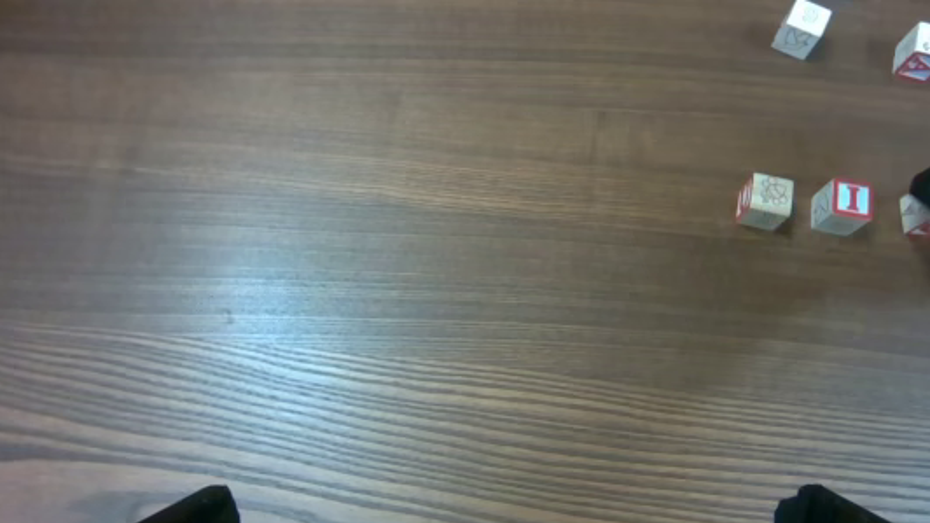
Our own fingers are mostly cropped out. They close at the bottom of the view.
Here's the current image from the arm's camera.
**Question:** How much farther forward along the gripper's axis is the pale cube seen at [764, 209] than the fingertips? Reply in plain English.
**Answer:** The forward offset of the pale cube seen at [764, 209] from the gripper's fingertips along the gripper's pointing direction is 331 mm.

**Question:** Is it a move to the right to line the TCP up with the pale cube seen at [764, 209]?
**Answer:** Yes.

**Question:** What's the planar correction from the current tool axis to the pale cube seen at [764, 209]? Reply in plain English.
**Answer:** The sideways and vertical offset from the gripper's axis to the pale cube seen at [764, 209] is 178 mm right and 38 mm down.

